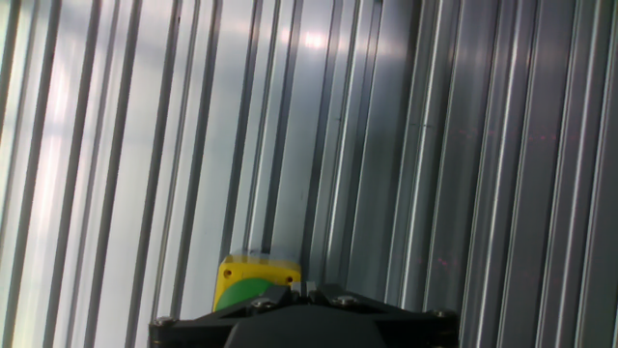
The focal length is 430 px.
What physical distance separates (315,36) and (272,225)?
0.194 meters

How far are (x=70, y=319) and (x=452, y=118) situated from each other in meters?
0.425

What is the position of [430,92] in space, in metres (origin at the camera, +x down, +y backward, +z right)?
(-0.078, -0.438, 0.119)

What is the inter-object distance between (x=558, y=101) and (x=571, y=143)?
1.71 inches

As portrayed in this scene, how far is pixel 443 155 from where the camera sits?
1.432 ft

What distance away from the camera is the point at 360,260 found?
432 mm

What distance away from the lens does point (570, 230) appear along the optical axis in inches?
17.20

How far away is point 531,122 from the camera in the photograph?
0.439 meters

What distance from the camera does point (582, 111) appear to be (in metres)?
0.440

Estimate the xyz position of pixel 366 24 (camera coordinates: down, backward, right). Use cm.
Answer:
(-14.6, -43.9, 5.5)

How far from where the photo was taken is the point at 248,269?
1.202 feet

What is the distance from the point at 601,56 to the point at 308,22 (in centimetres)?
29.8

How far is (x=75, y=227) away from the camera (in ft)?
1.409

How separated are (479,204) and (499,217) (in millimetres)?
24

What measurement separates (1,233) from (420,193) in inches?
16.29

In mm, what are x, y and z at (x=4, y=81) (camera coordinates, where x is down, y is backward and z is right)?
(-87, -432, -304)

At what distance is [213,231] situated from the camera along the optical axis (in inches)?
16.97

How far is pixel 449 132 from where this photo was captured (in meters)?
0.437
